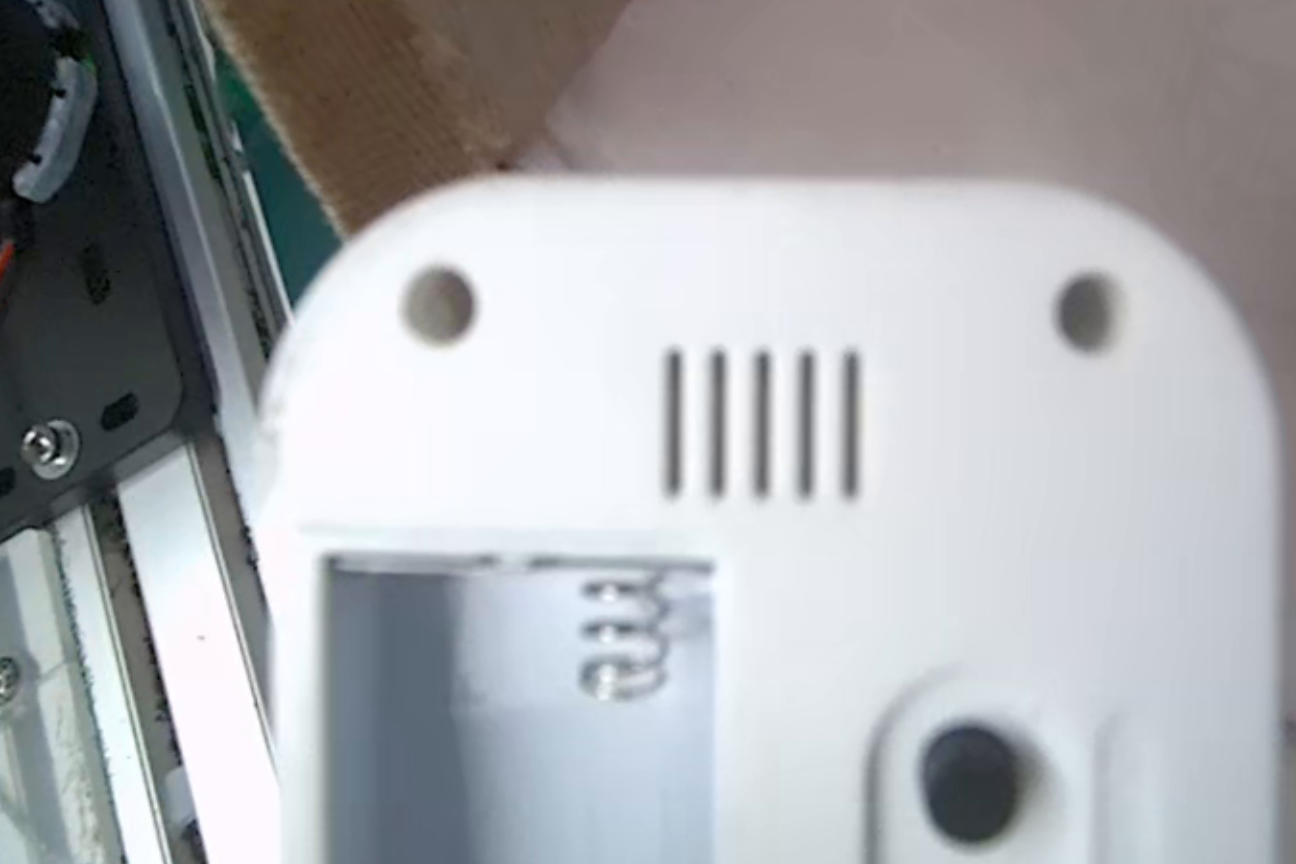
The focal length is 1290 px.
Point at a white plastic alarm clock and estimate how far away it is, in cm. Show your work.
Location: (776, 496)
Opposite edges: (287, 842), (1275, 842)
Apparent size = 1275 - 287 = 988 px
Real size ≈ 5.1 cm
Depth = focal length * real size / apparent size = 1290 * 5.1 / 988 = 6.7 cm
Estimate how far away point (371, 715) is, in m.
0.074
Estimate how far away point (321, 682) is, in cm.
6.9
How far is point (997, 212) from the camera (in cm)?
6.6
